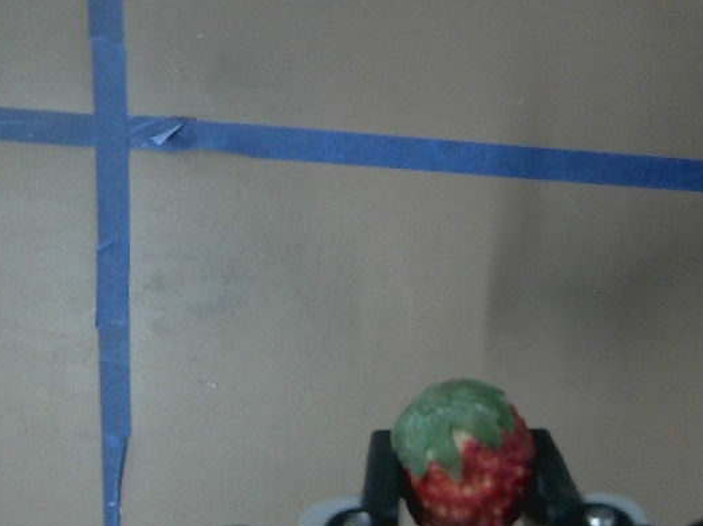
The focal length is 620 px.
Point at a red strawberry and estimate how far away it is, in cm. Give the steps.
Position in the image: (462, 443)
Endpoints: (406, 473), (532, 441)
Size in the image = √((532 − 406)² + (473 − 441)²) = 130 px
Physical size ≈ 2.8 cm
Distance from the camera = focal length × physical size / size in the image = 620 × 2.8 / 130 = 13.4 cm
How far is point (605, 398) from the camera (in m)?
0.21
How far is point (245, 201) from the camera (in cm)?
19.2
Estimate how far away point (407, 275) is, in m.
0.20
